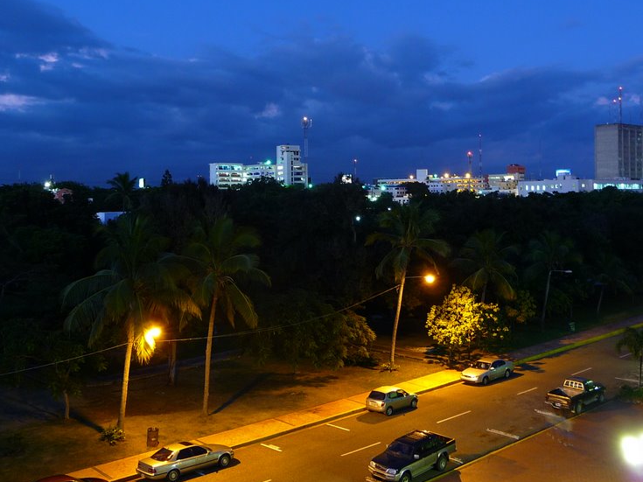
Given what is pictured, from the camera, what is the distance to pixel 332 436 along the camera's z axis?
24.5 metres

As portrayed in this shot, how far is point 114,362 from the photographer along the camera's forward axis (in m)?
34.9

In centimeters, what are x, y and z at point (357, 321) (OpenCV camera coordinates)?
(200, 454, 3462)

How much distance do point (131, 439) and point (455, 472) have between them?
12161 millimetres

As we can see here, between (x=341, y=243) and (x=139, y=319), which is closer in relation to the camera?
(x=139, y=319)

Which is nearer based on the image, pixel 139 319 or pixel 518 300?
pixel 139 319

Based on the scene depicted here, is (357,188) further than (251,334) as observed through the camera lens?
Yes

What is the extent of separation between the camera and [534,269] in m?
46.9

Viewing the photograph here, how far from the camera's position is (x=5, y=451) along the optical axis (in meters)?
22.1

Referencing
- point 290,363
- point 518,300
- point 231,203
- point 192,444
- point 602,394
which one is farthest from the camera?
point 231,203

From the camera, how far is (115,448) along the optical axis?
22636mm

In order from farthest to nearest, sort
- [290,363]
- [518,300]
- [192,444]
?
[518,300]
[290,363]
[192,444]

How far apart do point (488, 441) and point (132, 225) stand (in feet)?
52.9

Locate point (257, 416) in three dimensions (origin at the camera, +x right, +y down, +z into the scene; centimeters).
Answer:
(-282, 766, 2672)

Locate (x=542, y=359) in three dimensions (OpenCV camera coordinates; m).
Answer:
(13.84, 7.42, 39.06)

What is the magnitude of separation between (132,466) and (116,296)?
5835 mm

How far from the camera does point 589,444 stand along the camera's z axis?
24028 millimetres

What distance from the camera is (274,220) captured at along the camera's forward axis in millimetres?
56145

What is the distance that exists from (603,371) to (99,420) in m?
27.5

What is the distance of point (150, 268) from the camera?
22383 millimetres

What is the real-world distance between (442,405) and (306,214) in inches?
776

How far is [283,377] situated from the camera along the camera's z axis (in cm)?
3365

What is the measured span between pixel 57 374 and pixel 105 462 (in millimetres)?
4444
